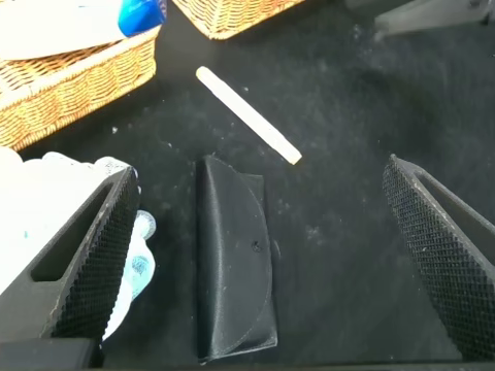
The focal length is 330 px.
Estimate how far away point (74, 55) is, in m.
0.344
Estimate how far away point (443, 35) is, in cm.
54.0
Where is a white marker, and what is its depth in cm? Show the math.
Location: (227, 96)
Edges: (198, 68), (298, 160)
Size in the image = sqrt((298 - 198)**2 + (160 - 68)**2) = 136 px
True size ~ 15.7 cm
Depth = focal length * true size / size in the image = 330 * 15.7 / 136 = 38.1 cm
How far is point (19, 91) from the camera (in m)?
0.258
